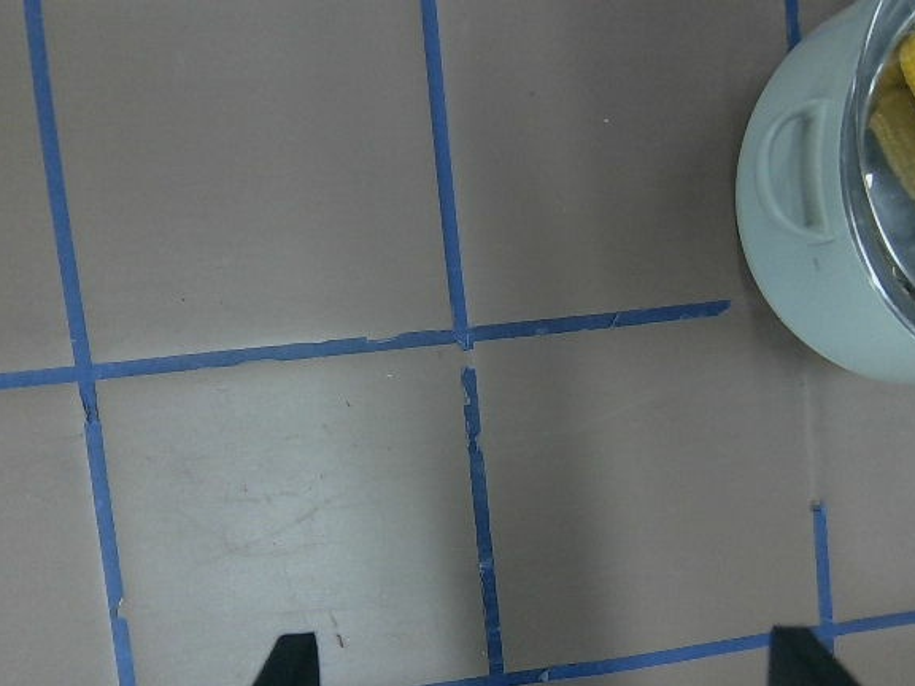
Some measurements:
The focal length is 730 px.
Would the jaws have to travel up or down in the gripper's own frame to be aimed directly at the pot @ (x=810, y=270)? Up.
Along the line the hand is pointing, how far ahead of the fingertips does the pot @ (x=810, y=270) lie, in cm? 26.3 cm.
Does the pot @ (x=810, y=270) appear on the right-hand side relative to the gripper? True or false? True.
